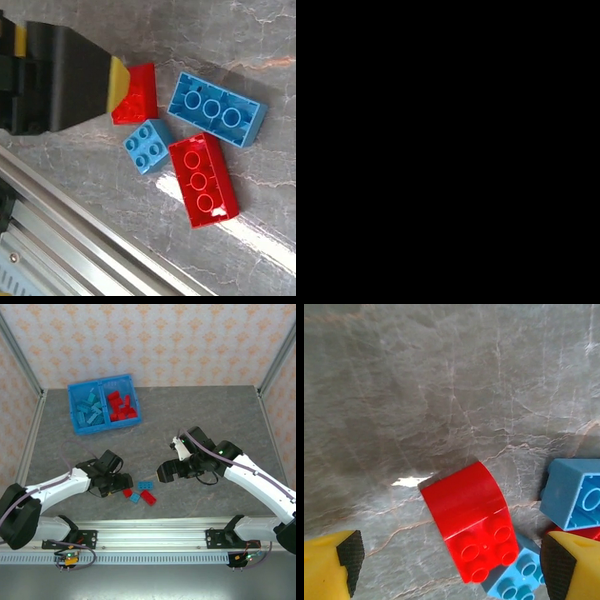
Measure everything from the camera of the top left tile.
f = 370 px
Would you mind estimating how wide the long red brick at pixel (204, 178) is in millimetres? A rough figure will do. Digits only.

36

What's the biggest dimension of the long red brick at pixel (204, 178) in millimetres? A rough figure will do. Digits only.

65

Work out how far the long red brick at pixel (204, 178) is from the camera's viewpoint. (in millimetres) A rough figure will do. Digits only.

272

